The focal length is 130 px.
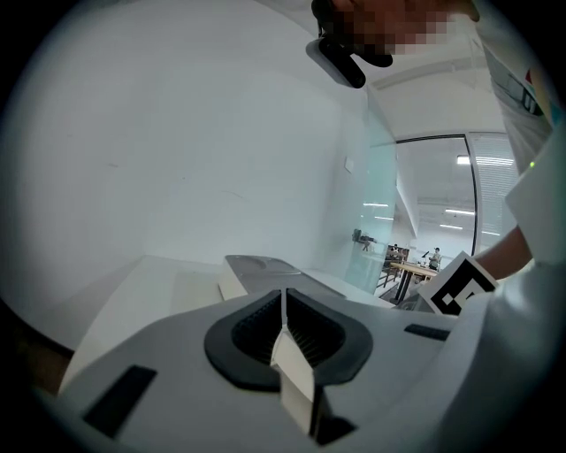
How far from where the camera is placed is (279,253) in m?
0.58

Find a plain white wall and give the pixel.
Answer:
(177, 141)

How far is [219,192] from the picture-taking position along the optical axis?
417mm

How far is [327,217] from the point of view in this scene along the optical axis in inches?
28.64

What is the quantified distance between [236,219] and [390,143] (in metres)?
1.65

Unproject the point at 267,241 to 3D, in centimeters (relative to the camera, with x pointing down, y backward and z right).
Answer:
(6.7, -54.2, -6.9)

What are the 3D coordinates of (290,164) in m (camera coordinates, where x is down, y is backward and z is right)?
(-0.268, -0.551, 0.027)

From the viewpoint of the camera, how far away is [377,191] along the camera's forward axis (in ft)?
3.00

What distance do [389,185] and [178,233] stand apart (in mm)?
1596

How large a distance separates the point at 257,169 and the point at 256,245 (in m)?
0.29

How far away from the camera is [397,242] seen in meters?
4.95

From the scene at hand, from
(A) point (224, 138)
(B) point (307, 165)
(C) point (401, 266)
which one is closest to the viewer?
(A) point (224, 138)

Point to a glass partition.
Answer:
(375, 220)

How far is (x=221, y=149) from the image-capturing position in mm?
395

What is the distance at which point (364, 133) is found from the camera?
864mm

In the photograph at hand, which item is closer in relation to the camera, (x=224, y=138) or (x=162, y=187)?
(x=162, y=187)

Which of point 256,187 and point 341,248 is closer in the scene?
point 256,187

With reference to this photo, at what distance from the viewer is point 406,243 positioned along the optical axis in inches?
182.56

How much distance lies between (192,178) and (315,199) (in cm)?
53.5
